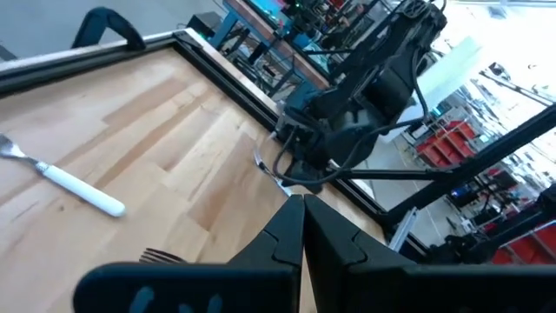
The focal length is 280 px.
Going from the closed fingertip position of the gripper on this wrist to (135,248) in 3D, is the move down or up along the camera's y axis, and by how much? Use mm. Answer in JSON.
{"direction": "down", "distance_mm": 77}

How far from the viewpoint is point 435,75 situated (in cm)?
461.8

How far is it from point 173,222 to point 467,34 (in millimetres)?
5468

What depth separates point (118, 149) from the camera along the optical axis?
36.5cm

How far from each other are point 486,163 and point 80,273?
2.598 feet

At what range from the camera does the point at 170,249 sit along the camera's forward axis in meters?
0.327

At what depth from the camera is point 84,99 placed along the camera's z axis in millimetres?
379

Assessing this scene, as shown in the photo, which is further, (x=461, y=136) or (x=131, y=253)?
(x=461, y=136)

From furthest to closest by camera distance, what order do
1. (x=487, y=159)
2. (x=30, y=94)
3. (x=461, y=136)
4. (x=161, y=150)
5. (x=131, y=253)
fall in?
(x=461, y=136) > (x=487, y=159) > (x=161, y=150) > (x=30, y=94) > (x=131, y=253)

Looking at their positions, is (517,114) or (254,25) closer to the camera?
(254,25)

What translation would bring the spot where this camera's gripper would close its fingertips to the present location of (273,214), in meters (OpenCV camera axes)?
(-0.022, 0.080, 0.395)

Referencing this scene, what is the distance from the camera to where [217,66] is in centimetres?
70.7

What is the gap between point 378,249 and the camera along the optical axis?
0.211 feet

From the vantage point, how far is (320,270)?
0.257 feet

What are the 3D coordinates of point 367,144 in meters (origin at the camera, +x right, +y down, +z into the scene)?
(0.132, -0.021, 0.426)

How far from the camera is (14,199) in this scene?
0.253 m

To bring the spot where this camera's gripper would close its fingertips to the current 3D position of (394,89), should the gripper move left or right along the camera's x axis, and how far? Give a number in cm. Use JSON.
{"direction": "right", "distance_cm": 16.6}

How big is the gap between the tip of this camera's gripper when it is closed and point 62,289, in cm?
24.9

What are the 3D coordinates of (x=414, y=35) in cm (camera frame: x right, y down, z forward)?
(23.3, -21.3, 48.2)

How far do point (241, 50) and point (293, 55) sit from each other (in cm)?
155.8

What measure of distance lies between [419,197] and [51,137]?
0.774 m

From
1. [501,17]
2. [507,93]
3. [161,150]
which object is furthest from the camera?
[507,93]

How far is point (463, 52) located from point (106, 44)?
5265 mm

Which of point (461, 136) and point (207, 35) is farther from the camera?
point (461, 136)

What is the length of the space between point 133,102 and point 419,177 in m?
0.665

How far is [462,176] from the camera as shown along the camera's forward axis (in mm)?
692

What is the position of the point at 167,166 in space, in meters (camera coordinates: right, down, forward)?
(-0.162, 0.011, 0.406)
